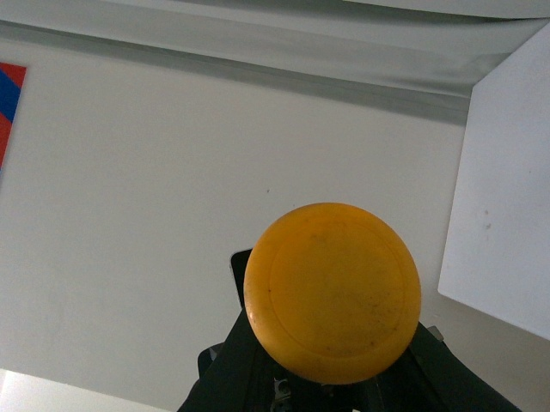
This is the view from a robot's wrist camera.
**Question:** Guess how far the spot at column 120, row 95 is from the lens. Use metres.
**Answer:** around 0.803m

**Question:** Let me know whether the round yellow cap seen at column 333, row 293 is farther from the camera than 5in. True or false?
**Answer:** false

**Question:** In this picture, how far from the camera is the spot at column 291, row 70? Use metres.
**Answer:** around 0.757m

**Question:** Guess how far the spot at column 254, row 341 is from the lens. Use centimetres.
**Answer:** around 6.8cm

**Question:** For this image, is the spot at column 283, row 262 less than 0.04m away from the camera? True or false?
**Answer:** false

